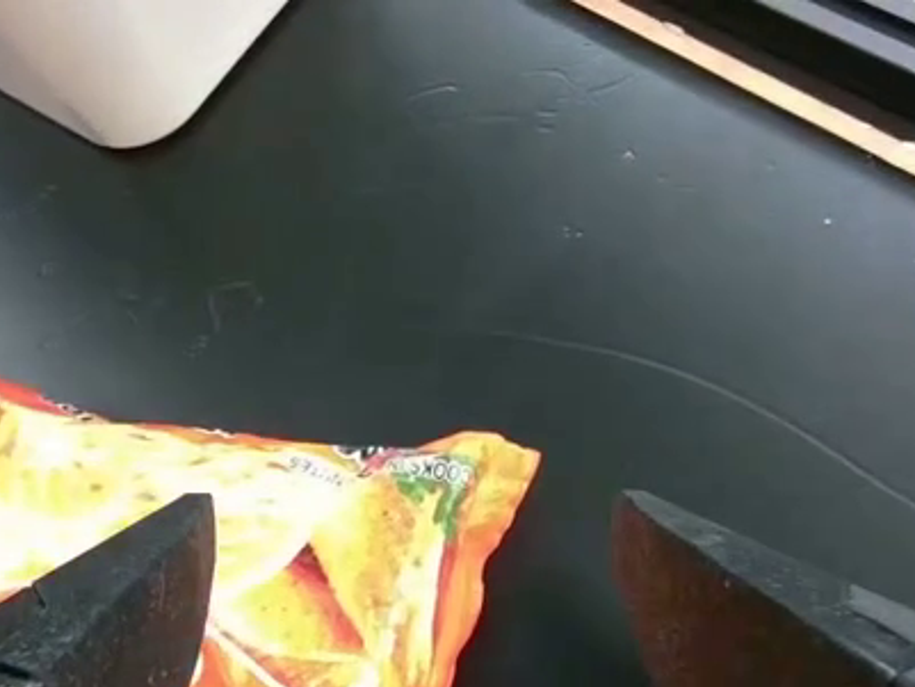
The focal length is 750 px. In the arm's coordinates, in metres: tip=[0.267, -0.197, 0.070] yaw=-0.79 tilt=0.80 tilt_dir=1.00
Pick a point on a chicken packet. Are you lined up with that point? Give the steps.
Chicken packet: pixel (357, 528)
Spot straight below the gripper: (457, 581)
Error right in the picture ≈ -0.018 m
Error up in the picture ≈ 0.009 m
Picture right, in the arm's axes = (cos(yaw), sin(yaw)) = (cos(-0.79), sin(-0.79)) = (0.704, -0.710)
Picture up, in the arm's axes = (-sin(yaw), cos(yaw)) = (0.710, 0.704)
Move = error right × picture right + error up × picture up = -0.018 × (0.704, -0.710) + 0.009 × (0.710, 0.704) = (-0.006, 0.019) m
Goal = tip + move = (0.267, -0.197) + (-0.006, 0.019) = (0.261, -0.178) m
Distance to move = √((-0.006)² + 0.019²) = 0.01992 m
Lined up (within 0.02 m)? 0.01992 < 0.02, so yes
